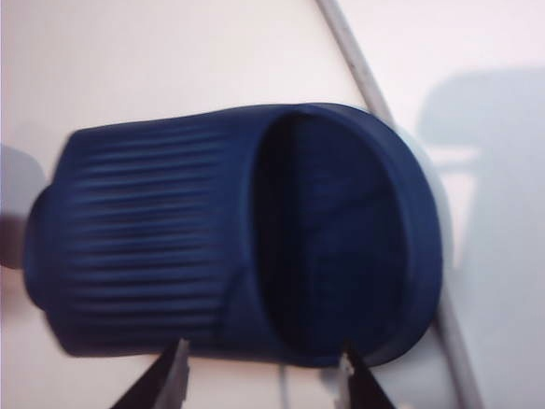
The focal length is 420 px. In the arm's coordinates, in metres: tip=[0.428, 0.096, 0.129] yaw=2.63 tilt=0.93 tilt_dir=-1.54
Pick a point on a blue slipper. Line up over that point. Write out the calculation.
Blue slipper: at (328, 215)
Going straight down, the gripper lands at: (390, 322)
Error right in the image ≈ -0.025 m
Error up in the image ≈ 0.040 m
Image right, in the arm's axes = (cos(yaw), sin(yaw)) = (cos(2.63), sin(2.63)) = (-0.872, 0.490)
Image up, in the arm's axes = (-sin(yaw), cos(yaw)) = (-0.490, -0.872)
Move = error right × image right + error up × image up = -0.025 × (-0.872, 0.490) + 0.040 × (-0.490, -0.872) = (0.002, -0.047) m
Target = tip + move = (0.428, 0.096) + (0.002, -0.047) = (0.430, 0.049) m
Distance to move = √(0.002² + (-0.047)²) = 0.047 m
Lined up to begin with (within 0.02 m)? 0.047 ≥ 0.02, so no
